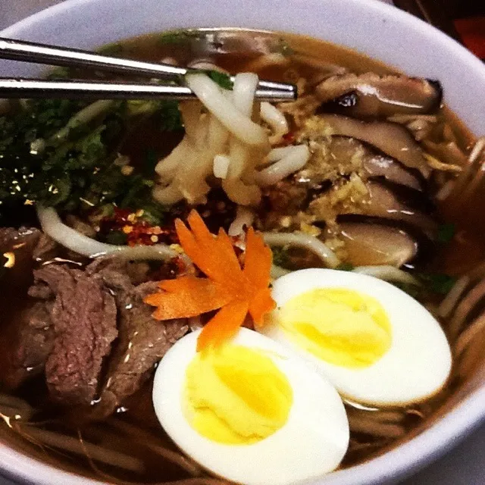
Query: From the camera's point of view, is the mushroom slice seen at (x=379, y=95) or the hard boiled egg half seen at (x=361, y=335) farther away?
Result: the mushroom slice
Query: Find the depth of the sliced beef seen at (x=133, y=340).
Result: 291 mm
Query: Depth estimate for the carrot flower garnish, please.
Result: 285 mm
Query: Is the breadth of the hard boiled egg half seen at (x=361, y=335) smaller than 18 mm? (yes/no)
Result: no
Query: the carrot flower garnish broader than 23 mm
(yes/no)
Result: yes
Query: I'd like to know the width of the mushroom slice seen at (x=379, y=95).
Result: 14 mm
